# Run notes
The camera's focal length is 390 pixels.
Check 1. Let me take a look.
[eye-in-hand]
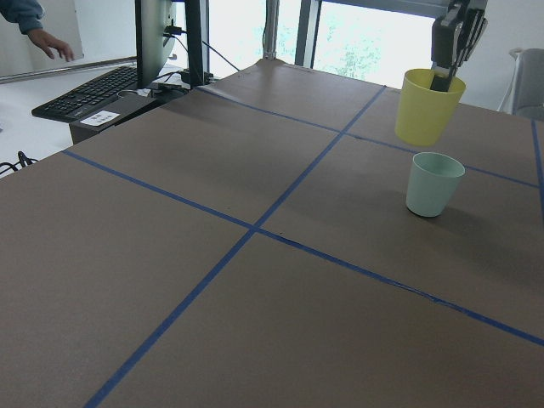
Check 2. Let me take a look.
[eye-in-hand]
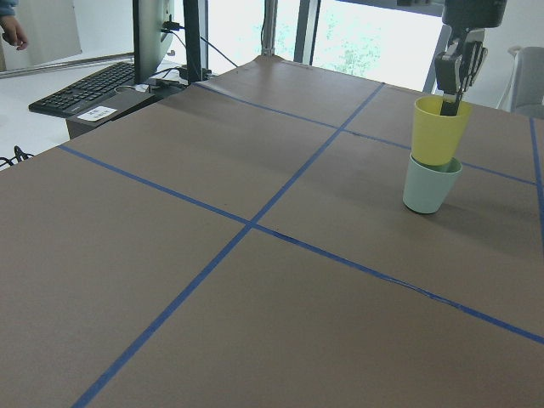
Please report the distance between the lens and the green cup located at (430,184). 587 millimetres.
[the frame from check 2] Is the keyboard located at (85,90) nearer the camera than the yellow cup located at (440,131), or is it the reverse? The yellow cup.
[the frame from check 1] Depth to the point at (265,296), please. 470 millimetres.
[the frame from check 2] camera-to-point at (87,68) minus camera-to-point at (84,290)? 868 millimetres.
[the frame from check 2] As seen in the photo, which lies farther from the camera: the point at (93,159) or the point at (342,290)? The point at (93,159).
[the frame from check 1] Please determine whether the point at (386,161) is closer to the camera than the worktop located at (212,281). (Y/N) N.
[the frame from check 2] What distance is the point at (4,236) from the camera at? 505 millimetres.
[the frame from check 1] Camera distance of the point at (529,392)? 397 millimetres.
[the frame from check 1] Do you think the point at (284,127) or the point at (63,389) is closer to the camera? The point at (63,389).
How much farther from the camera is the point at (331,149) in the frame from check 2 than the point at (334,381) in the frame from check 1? 396 millimetres.
